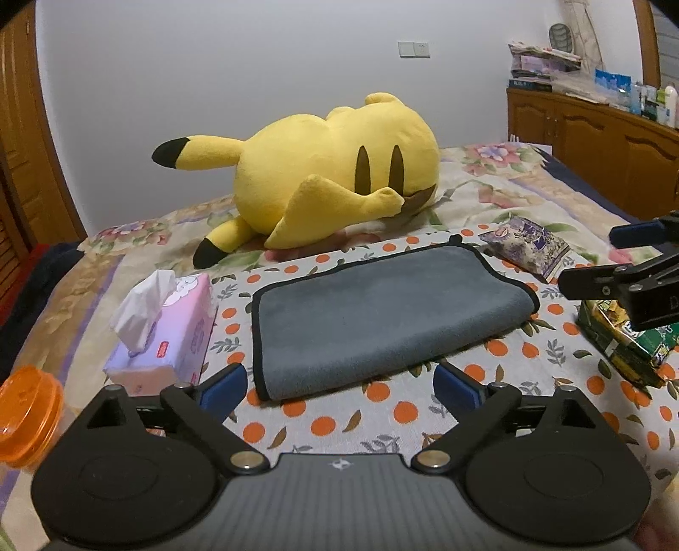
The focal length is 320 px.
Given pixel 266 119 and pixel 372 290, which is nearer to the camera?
pixel 372 290

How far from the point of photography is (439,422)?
240 millimetres

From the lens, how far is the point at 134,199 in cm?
140.3

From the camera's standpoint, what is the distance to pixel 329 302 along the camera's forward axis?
37.0 cm

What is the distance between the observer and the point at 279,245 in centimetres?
52.5

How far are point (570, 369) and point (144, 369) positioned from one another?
418mm

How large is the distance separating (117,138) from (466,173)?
1640mm

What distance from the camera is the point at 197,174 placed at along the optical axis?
1.429 m

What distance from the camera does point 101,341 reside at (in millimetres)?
389

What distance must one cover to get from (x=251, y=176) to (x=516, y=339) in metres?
0.456

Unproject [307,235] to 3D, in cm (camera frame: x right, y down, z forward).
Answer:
(-5.6, -9.3, 49.9)

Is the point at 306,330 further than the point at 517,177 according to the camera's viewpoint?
No

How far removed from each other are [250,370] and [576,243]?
1.848ft

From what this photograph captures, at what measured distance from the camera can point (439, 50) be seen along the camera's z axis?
1.259m

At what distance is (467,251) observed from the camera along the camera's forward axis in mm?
423

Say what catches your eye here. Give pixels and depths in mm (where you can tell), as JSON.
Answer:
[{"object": "orange jar", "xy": [26, 411]}, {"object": "green packet", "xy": [624, 343]}, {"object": "pink tissue box", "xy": [166, 326], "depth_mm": 290}, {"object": "big yellow plush", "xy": [331, 178]}]

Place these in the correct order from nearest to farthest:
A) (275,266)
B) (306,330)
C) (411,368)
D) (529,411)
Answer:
(529,411)
(411,368)
(306,330)
(275,266)

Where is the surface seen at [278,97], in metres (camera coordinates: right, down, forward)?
(-0.316, -0.959, 1.305)
